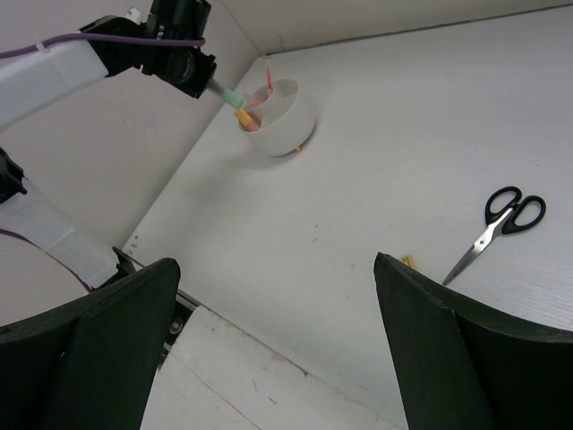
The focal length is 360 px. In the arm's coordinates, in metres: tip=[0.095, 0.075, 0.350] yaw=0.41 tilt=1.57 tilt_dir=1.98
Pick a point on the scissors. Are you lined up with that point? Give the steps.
Scissors: pixel (500, 221)
Where the gripper would land, going straight down: (445, 408)
Gap right in the picture ≈ 0.122 m
Gap up in the picture ≈ 0.195 m
Picture right, in the arm's axes = (cos(yaw), sin(yaw)) = (cos(0.41), sin(0.41)) = (0.917, 0.399)
Picture up, in the arm's axes = (-sin(yaw), cos(yaw)) = (-0.399, 0.917)
Move = gap right · picture right + gap up · picture up = 0.122 · (0.917, 0.399) + 0.195 · (-0.399, 0.917) = (0.034, 0.227) m
New position = tip + move = (0.095, 0.075) + (0.034, 0.227) = (0.129, 0.302) m
Distance to move = √(0.034² + 0.227²) = 0.230 m
Lined up (within 0.02 m)? 0.230 ≥ 0.02, so no
